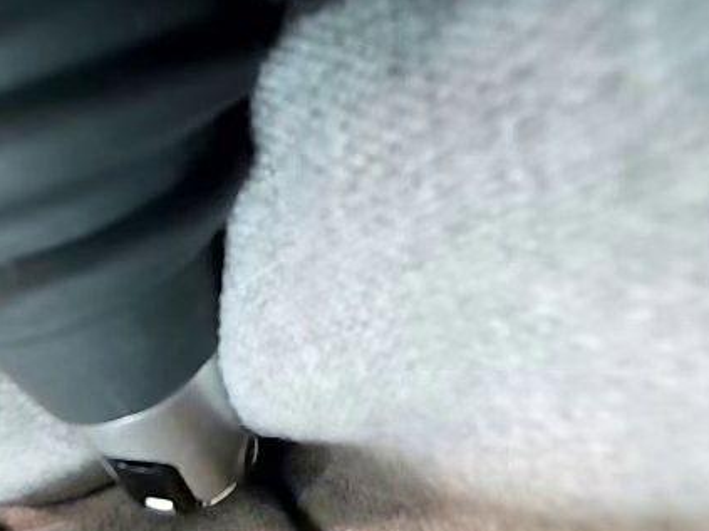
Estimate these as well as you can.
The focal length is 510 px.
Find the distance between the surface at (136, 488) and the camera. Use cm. I'd estimate 7.0 cm.
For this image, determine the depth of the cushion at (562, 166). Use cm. That's 4.1 cm.
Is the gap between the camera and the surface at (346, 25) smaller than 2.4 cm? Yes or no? no
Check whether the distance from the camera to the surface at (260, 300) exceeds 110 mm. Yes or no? no
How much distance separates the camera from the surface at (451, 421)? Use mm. It's roughly 57 mm from the lens.
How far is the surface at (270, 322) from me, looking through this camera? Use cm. About 6.0 cm.
